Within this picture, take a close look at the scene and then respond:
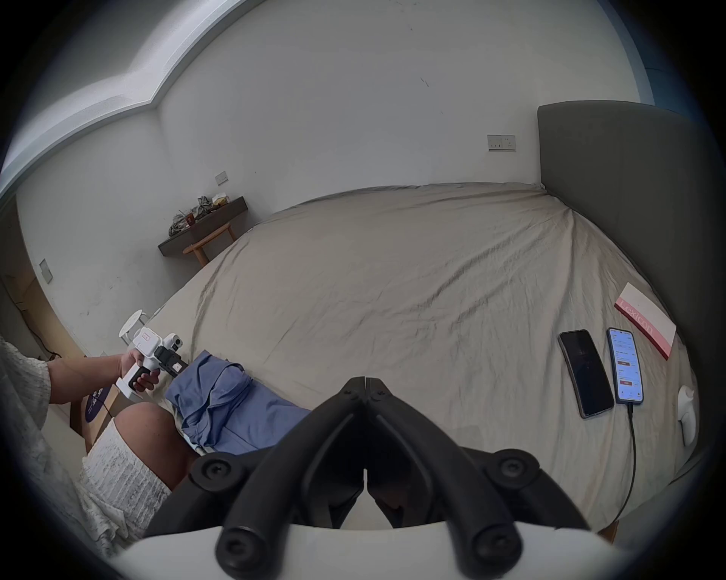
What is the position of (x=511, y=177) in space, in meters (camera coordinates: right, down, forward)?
(0.898, -0.684, 0.978)

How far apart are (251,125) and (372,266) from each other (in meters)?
1.58

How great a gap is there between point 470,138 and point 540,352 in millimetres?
1222

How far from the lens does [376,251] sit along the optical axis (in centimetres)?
65.2

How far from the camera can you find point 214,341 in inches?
19.47

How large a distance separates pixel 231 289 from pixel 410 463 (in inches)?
32.91

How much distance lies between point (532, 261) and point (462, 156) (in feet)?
3.06

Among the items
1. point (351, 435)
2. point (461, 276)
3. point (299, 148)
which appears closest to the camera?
point (351, 435)

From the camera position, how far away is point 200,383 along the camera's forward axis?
325 mm

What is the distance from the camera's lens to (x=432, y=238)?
2.089 ft

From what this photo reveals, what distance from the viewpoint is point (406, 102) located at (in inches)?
35.57

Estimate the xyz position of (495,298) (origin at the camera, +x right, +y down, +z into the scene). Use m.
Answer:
(0.269, 0.017, 0.385)

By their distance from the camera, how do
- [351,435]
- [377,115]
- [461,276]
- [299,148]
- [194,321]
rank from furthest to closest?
[299,148]
[377,115]
[194,321]
[461,276]
[351,435]

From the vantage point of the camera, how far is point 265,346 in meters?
0.44

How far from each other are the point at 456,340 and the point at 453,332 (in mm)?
20

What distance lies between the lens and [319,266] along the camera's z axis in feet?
2.19

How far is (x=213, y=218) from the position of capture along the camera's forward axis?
1.36m

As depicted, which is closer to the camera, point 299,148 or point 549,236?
point 549,236

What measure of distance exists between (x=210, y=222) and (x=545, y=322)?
193.4cm

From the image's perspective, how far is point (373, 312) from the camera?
44.5 centimetres

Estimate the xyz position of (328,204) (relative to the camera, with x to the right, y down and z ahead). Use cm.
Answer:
(-21.6, -55.1, 129.6)

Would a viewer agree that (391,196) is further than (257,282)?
Yes

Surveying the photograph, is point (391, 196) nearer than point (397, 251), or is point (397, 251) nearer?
point (397, 251)
